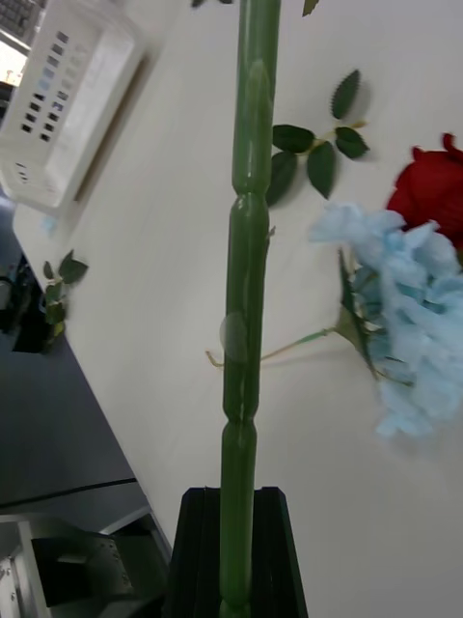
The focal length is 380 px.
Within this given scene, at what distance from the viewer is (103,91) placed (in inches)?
29.13

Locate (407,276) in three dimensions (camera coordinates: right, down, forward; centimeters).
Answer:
(10.3, -1.9, 21.5)

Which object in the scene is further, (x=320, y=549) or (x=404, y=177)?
(x=320, y=549)

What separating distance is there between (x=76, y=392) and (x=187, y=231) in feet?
6.02

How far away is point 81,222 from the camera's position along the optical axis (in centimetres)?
73.3

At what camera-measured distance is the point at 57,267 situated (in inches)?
30.32

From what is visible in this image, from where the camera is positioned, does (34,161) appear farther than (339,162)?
Yes

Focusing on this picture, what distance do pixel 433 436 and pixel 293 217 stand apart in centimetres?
23.7

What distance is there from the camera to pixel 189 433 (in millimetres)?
442

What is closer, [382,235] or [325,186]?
[382,235]

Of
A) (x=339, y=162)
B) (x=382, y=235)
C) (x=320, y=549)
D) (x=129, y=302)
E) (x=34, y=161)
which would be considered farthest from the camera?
(x=34, y=161)

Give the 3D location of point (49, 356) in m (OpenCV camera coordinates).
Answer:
(-1.112, 0.291, 2.371)

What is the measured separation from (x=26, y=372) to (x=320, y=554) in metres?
2.69

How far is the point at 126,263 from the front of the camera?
59.7 cm

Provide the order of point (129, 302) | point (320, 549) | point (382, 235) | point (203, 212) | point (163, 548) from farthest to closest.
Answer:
point (163, 548) → point (129, 302) → point (203, 212) → point (320, 549) → point (382, 235)

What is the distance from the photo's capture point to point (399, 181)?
0.840 ft

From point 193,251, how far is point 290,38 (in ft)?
0.90

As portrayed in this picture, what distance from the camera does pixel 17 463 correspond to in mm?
2429

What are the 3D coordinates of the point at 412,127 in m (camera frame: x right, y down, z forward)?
(0.160, -0.157, 0.323)

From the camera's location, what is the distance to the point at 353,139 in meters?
0.34

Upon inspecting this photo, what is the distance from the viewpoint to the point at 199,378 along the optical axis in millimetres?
445

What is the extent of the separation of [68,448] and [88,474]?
23.9 centimetres

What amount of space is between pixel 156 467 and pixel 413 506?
30.1 centimetres
